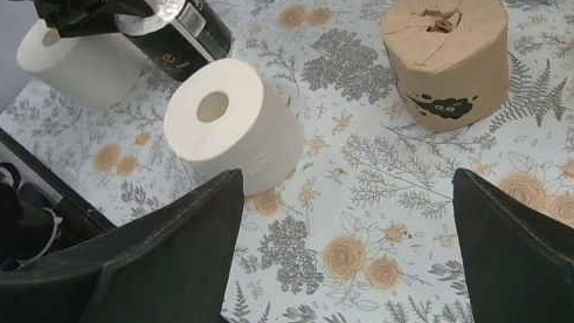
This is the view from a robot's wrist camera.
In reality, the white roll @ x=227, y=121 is 14 cm wide.
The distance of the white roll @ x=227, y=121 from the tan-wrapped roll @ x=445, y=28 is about 21 cm.
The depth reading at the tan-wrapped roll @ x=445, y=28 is 39 cm.
